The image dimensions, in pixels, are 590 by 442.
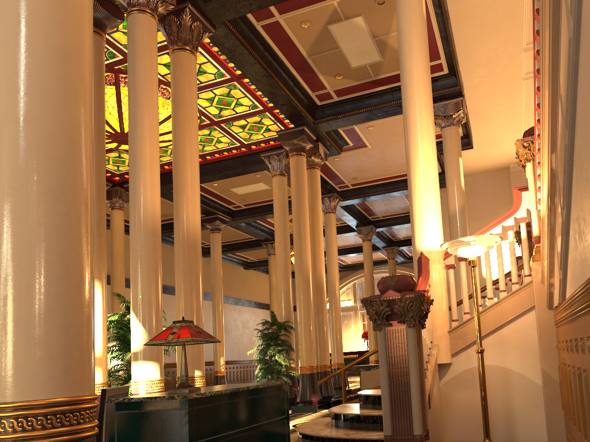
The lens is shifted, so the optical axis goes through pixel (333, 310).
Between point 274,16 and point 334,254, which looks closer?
point 274,16

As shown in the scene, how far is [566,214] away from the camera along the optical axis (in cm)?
326

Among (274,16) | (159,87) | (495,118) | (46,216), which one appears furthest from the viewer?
(495,118)

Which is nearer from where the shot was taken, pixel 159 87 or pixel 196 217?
pixel 196 217

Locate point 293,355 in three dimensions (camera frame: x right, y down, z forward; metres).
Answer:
(-0.90, 1.02, 11.25)

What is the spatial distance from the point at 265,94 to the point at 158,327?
536 cm

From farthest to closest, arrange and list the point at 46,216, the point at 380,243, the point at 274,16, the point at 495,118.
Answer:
1. the point at 380,243
2. the point at 495,118
3. the point at 274,16
4. the point at 46,216

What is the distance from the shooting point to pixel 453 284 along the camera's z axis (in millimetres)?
5482

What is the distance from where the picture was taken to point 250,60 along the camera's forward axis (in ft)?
26.5

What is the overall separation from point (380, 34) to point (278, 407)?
22.9ft

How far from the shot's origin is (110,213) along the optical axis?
13190mm

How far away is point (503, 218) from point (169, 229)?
14.6 m

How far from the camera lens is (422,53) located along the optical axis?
570 centimetres

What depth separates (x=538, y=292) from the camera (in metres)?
5.02

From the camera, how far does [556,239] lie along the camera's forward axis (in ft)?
12.9

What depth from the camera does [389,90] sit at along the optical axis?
9.75 metres

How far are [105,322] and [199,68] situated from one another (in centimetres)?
505

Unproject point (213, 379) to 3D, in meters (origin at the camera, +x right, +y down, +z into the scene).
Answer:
(-5.25, 3.04, 21.93)

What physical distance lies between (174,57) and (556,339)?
6.09 m

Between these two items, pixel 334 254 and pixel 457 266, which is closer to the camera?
pixel 457 266

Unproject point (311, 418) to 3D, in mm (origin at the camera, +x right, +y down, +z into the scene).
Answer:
(-373, 1925, 8920)

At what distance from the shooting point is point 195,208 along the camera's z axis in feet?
21.9

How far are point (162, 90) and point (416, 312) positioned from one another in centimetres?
764
